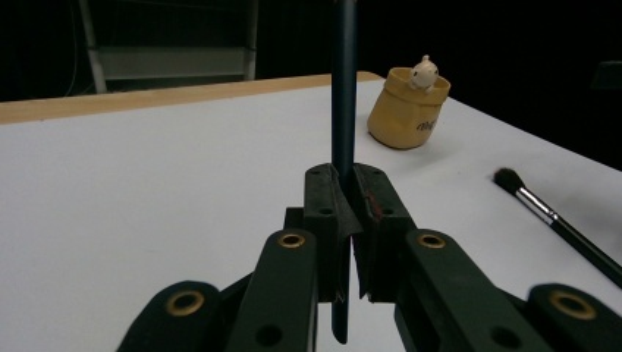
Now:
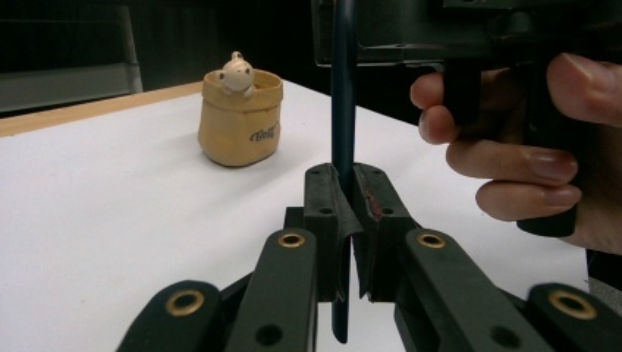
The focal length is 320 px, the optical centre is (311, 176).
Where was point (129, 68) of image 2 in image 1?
[248, 52]
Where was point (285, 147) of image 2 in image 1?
[434, 140]
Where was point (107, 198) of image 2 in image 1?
[310, 154]
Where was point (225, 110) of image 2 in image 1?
[404, 101]
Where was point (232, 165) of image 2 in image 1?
[396, 146]
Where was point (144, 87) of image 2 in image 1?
[256, 71]
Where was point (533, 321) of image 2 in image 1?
on the gripper
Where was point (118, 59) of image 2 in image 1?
[240, 43]
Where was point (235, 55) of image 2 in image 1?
[426, 57]
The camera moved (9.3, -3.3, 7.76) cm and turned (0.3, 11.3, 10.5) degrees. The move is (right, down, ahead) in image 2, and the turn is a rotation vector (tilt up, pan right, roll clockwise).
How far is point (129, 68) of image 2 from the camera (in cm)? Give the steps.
In image 1: (248, 52)
Lens distortion: small
Without the rotation = (248, 52) rotated by (-0.3, -11.3, -10.5) degrees = (156, 66)
Disparity in x = 156 - 129 = 27 px
Pixels from centre = 156 - 311 = -155 px
Depth = (focal length × move right - pixels from centre × move ahead) / disparity = (320 × 9.3 - (-155) × 7.76) / 27 = (2976 - (-1202.8)) / 27 = 4178.8 / 27 = 154.8 cm
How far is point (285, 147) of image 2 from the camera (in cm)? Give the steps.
In image 1: (434, 140)
Lens distortion: small
Without the rotation = (434, 140) rotated by (-0.3, -11.3, -10.5) degrees = (358, 128)
Disparity in x = 358 - 285 = 73 px
Pixels from centre = 358 - 311 = 47 px
Depth = (focal length × move right - pixels from centre × move ahead) / disparity = (320 × 9.3 - 47 × 7.76) / 73 = (2976 - 364.72) / 73 = 2611.28 / 73 = 35.8 cm
